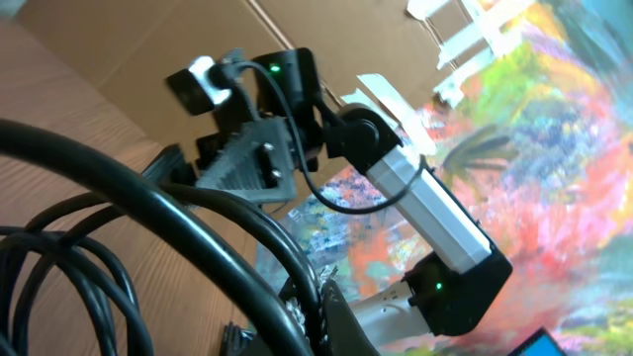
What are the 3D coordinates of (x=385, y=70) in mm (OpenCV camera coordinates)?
(179, -285, 849)

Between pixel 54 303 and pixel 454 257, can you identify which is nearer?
pixel 454 257

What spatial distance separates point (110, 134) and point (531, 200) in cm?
125.9

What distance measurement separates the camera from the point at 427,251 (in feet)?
3.693

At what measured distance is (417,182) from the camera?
1.189 feet

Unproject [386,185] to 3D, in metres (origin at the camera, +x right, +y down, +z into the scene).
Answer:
(0.077, 0.008, 0.362)

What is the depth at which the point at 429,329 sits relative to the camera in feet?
1.339

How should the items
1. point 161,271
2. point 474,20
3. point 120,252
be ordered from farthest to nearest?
point 474,20
point 161,271
point 120,252

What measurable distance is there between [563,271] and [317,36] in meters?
1.260

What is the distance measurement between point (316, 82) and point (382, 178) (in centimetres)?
12.7

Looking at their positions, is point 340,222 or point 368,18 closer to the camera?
point 368,18

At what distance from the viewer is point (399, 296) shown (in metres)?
0.426

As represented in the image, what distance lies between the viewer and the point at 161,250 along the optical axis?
626 millimetres

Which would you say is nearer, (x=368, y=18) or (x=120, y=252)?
(x=120, y=252)

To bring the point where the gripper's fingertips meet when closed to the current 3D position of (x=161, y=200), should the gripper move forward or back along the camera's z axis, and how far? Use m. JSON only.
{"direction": "back", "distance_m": 0.036}

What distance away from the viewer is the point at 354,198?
1.015 metres

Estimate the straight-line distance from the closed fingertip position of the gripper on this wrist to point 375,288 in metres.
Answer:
1.157

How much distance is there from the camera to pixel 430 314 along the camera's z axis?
39.6 centimetres

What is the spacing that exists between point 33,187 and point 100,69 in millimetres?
408

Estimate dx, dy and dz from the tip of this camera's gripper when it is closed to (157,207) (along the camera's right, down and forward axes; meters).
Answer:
(-0.028, -0.028, -0.037)

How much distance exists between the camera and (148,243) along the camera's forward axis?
0.612 meters

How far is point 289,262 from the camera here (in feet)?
0.277

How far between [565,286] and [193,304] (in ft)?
4.580

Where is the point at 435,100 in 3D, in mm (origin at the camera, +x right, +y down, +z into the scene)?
(331, -219, 899)

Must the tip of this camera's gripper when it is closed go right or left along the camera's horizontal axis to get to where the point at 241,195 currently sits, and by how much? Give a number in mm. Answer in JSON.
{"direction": "left", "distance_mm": 53}

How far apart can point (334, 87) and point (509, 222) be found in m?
0.778

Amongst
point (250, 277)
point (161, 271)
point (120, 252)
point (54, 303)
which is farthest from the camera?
point (161, 271)
